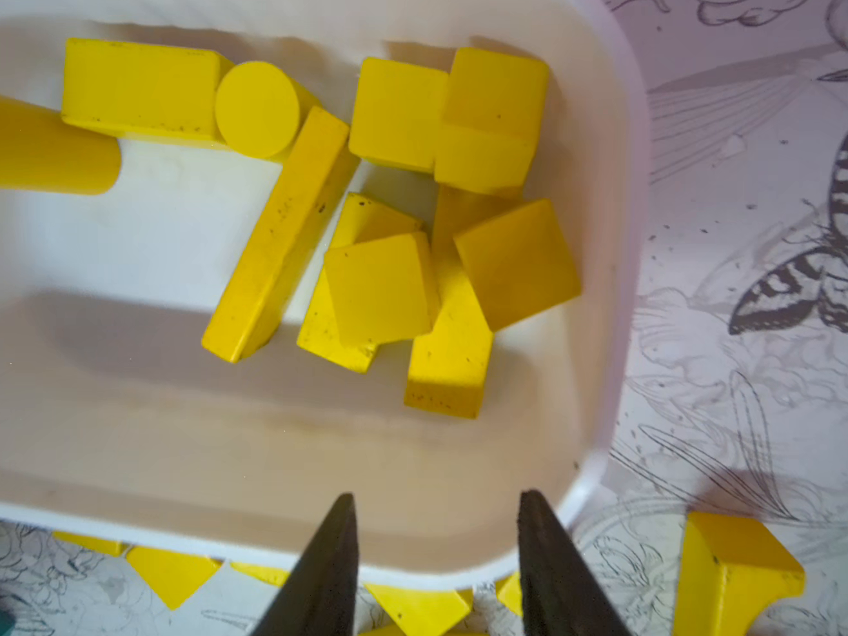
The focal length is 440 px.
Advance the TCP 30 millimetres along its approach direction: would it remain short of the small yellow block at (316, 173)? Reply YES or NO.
YES.

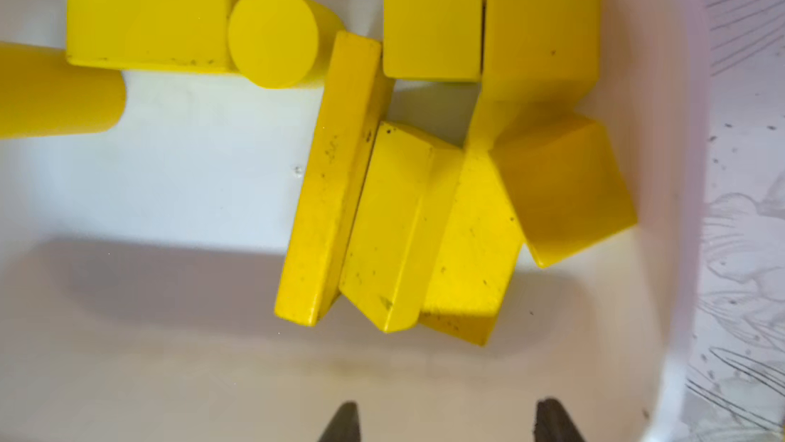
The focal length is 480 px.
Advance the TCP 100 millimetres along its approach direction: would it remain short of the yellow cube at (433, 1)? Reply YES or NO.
NO.

